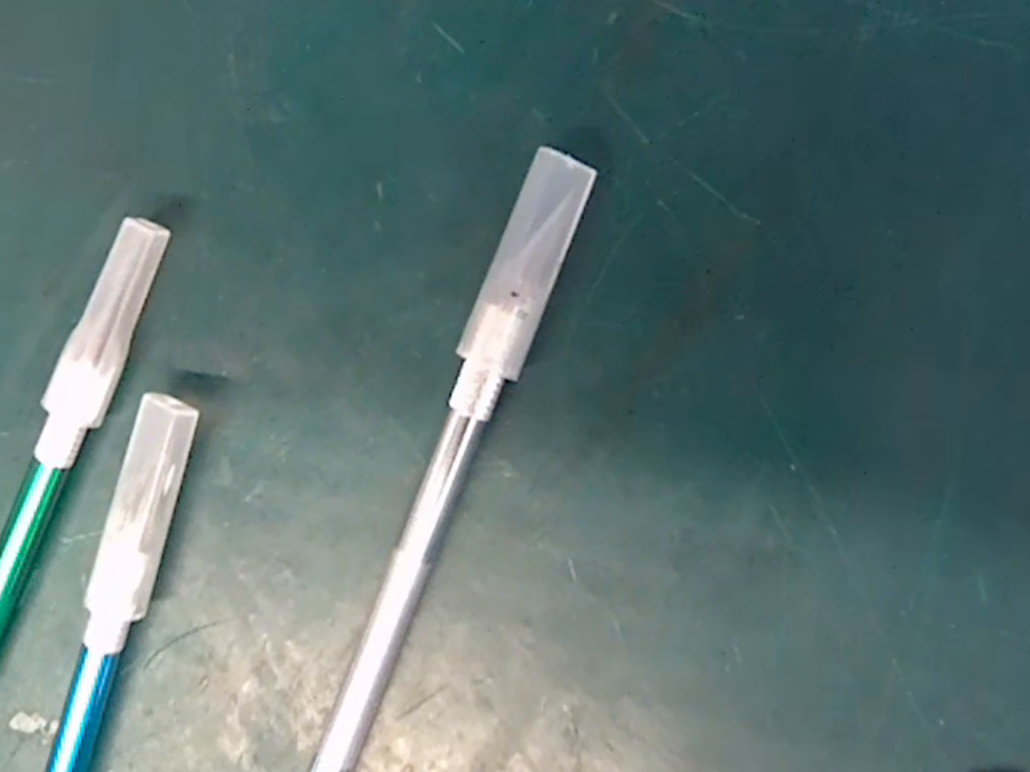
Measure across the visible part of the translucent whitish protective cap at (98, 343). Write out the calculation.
True size ≈ 5.1 cm
Opposite edges: (50, 466), (148, 221)
Apparent size = √((148 − 50)² + (466 − 221)²) = 264 px
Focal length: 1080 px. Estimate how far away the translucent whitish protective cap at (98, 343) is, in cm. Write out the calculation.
Depth = focal length × true size ÷ apparent size = 1080 × 5.1 ÷ 264 = 20.9 cm
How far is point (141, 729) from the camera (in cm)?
21.9
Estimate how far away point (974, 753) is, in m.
0.188
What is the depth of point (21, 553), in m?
0.224
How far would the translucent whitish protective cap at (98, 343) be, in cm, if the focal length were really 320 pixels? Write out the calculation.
Depth = focal length × true size ÷ apparent size = 320 × 5.1 ÷ 264 = 6.2 cm
